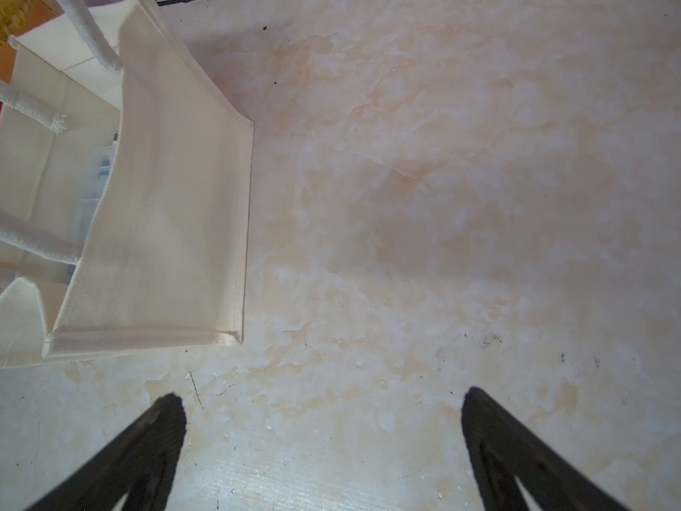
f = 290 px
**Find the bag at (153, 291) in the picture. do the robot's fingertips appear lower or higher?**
Lower

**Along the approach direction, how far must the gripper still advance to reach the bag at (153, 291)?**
107 mm

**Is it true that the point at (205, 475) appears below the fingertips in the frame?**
Yes

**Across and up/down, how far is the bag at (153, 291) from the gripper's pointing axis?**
Left 124 mm, down 30 mm

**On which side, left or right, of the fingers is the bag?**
Left

